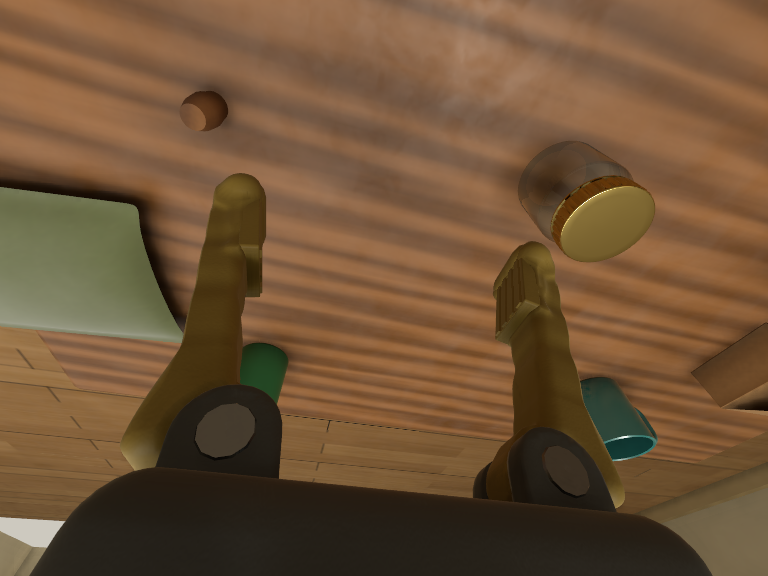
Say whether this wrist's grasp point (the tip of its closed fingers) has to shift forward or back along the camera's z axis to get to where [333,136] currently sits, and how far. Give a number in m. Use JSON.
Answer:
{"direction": "forward", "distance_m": 0.140}

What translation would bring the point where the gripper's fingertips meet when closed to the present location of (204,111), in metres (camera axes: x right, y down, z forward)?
(-0.134, -0.107, 0.096)

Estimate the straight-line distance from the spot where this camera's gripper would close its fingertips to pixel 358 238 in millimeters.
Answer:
212

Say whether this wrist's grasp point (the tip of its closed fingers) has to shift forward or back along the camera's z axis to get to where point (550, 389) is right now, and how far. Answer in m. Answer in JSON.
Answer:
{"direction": "back", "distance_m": 0.053}

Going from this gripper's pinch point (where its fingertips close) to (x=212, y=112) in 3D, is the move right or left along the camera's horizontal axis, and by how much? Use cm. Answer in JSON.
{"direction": "left", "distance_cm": 13.1}

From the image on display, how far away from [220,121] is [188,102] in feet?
0.09

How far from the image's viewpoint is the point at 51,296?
332mm

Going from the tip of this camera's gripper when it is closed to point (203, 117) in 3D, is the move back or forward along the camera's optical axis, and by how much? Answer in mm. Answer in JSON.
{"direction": "forward", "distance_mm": 97}

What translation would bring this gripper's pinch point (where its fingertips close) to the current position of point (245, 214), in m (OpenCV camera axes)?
(-0.048, -0.003, -0.032)

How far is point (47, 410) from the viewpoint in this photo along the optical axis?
1474mm

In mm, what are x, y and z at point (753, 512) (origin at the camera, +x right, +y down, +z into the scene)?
(2272, 1381, 1947)

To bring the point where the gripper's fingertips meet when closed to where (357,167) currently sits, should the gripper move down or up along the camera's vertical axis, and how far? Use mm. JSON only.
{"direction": "up", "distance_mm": 90}

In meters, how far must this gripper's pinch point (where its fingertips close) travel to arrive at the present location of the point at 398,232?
0.21

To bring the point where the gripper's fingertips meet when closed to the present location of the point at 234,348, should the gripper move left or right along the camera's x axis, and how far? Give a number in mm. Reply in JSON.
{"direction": "left", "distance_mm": 36}

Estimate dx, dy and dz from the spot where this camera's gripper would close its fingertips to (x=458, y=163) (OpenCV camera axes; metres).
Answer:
(0.065, -0.093, 0.155)

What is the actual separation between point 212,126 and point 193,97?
0.81 inches

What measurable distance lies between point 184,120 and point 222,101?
0.04m

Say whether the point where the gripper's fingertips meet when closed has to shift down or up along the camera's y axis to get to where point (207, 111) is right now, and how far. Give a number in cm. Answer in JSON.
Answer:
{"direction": "up", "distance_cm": 10.8}

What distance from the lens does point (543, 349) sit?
0.305 ft

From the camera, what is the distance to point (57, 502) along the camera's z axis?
235.5 centimetres
